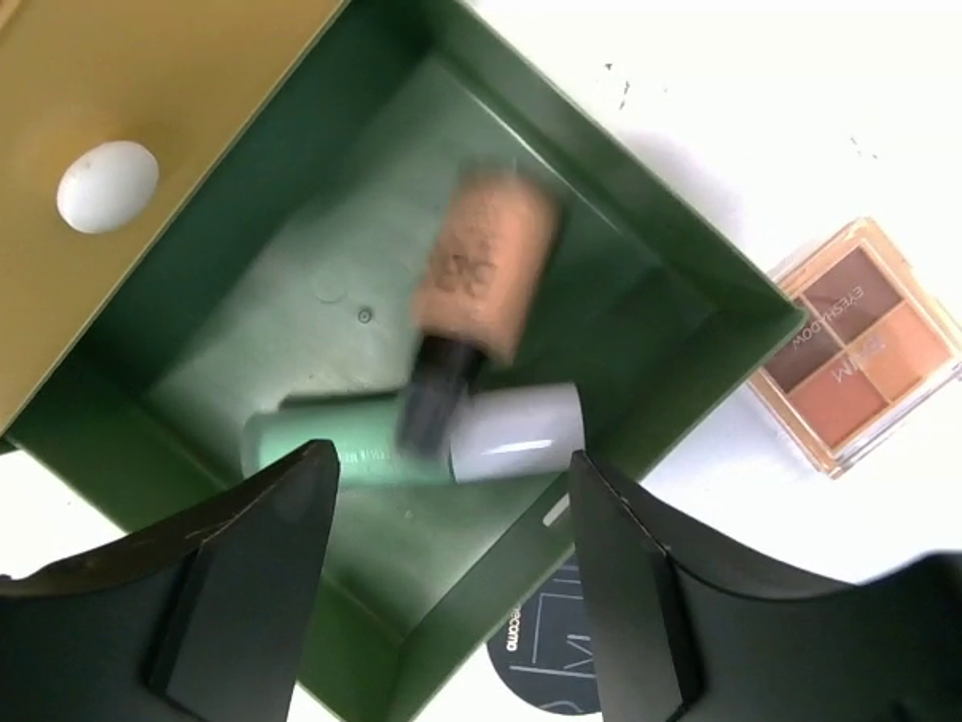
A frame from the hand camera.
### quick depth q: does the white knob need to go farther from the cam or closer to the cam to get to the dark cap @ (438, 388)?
farther

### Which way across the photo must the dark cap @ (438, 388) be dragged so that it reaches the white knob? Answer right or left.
left

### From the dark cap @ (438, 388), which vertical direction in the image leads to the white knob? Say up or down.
up

